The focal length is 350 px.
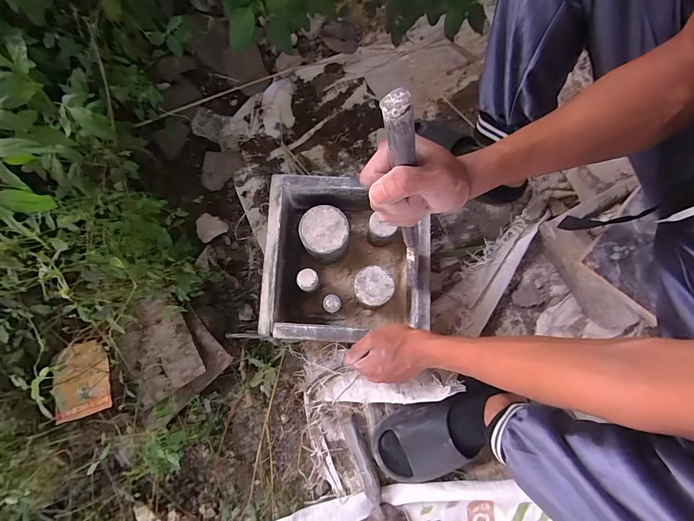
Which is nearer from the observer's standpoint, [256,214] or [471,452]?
[471,452]

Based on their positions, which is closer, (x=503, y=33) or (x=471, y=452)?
(x=503, y=33)

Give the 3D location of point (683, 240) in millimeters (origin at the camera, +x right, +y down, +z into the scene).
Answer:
(351, -20, 360)

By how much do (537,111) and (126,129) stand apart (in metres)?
0.66

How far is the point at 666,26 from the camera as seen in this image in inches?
12.71

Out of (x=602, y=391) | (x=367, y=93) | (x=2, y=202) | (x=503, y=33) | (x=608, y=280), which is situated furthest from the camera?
(x=367, y=93)

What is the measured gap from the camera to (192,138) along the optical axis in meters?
0.66

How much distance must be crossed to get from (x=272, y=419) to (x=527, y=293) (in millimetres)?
501

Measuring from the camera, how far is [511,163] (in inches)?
12.27

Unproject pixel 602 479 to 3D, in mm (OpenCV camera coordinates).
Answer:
(200, 171, 270)

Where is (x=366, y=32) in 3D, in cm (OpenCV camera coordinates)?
(4.1, -48.1, 72.8)

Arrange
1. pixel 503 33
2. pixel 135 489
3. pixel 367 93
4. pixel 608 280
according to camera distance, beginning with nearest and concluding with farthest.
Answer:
pixel 503 33 < pixel 608 280 < pixel 135 489 < pixel 367 93

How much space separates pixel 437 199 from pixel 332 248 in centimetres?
25.9

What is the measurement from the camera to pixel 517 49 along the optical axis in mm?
421

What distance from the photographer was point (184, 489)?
0.57 meters

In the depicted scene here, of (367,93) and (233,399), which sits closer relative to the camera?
(233,399)

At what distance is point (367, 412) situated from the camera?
57.0cm

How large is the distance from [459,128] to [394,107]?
52.7 cm

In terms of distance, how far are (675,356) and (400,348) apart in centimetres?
27.6

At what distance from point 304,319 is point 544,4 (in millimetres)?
511

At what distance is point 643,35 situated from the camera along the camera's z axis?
34.3 cm

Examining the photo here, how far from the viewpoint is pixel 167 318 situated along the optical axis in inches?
22.53

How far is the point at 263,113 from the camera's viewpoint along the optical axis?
68.1 centimetres
